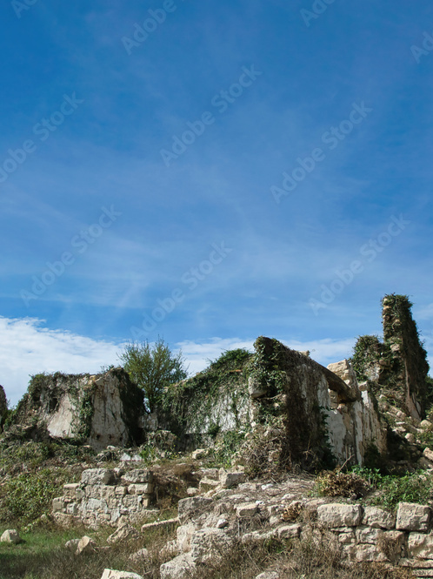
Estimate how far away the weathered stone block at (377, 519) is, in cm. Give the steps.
Edges: (363, 515), (395, 521)
True size ≈ 39.3 cm
Size in pixels = √((395 − 363)² + (521 − 515)²) = 33 px
Focal length ≈ 510 px
Depth = focal length × true size ÷ size in pixels = 510 × 39.3 ÷ 33 = 607.4 cm
